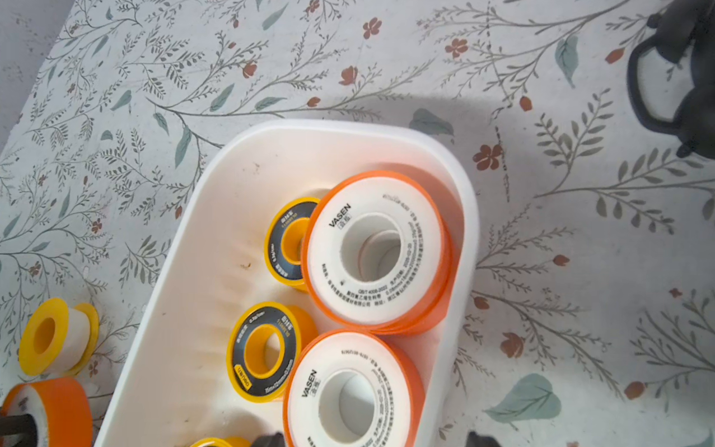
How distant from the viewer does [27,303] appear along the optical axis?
0.38 metres

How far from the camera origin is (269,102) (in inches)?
12.66

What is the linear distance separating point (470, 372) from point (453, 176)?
0.10m

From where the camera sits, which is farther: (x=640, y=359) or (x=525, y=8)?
(x=525, y=8)

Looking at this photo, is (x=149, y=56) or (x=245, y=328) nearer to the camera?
(x=245, y=328)

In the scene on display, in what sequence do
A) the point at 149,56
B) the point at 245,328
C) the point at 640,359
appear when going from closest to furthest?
the point at 640,359, the point at 245,328, the point at 149,56

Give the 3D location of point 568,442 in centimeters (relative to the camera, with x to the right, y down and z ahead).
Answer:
(9.5, 9.2, 16.1)

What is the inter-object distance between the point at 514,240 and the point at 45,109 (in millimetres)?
579

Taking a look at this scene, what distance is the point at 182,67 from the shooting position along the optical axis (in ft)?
1.29

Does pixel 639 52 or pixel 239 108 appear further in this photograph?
pixel 239 108

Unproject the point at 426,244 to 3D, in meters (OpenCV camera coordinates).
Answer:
(0.031, 0.009, 0.167)

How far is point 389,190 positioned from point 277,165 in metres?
0.08

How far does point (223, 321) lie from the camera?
0.797 feet

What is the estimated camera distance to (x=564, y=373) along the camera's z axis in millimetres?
170

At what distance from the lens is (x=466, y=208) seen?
15.0cm

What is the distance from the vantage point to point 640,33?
20.7cm

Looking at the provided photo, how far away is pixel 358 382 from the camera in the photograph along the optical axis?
0.663ft

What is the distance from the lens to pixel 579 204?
0.19 meters

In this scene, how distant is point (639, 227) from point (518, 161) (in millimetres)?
67

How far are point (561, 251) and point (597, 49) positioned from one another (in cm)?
11.4

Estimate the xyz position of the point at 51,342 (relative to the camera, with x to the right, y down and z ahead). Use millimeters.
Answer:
(-255, 94, 319)

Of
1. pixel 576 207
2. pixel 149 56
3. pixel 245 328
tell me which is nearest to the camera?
pixel 576 207

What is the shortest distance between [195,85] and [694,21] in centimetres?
37.2
